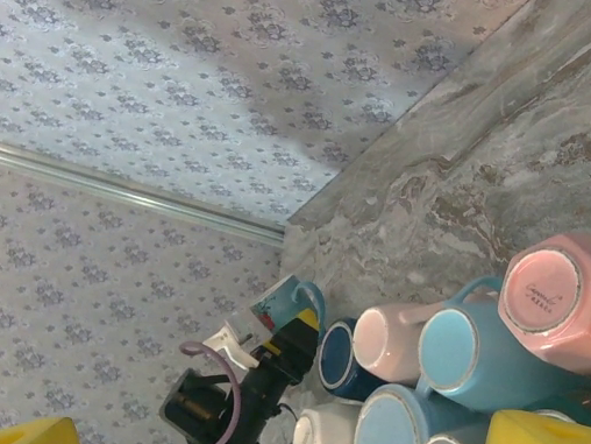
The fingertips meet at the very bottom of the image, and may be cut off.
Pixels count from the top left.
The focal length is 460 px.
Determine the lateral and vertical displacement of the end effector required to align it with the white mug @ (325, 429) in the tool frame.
1.7 in to the right / 9.8 in down
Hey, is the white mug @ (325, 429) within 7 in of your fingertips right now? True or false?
false
